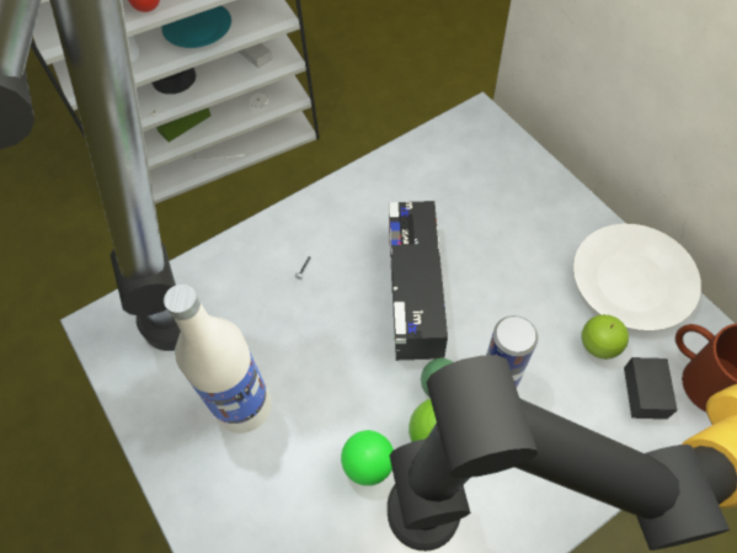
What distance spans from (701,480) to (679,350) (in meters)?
0.34

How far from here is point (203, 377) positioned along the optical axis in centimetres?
69.5

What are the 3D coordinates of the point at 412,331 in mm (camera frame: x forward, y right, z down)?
(848, 57, 72)

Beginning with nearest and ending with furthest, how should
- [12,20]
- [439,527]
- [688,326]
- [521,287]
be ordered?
[12,20]
[439,527]
[688,326]
[521,287]

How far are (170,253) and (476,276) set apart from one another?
1.07m

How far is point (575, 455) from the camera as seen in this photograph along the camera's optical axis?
509 mm

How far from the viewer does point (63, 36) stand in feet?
1.71

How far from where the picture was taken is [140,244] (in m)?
0.74

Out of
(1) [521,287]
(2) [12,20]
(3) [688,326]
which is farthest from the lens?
(1) [521,287]

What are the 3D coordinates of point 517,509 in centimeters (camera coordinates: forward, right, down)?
(79.9, 18.2, 28.5)

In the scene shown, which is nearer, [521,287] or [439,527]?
[439,527]

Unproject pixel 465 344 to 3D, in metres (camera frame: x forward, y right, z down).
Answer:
(0.913, 0.136, 0.094)

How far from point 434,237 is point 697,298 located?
0.38m

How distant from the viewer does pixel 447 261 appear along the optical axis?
98.2cm

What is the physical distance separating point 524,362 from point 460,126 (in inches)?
19.33

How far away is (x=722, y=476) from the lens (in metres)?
0.59

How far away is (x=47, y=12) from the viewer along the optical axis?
4.778 feet

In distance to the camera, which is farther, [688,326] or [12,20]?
[688,326]

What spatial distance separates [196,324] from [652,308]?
0.64 m

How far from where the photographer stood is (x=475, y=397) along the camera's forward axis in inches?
18.88

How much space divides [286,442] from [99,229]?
3.977 feet

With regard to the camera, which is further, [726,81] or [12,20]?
[726,81]

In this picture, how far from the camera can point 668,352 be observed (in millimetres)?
896
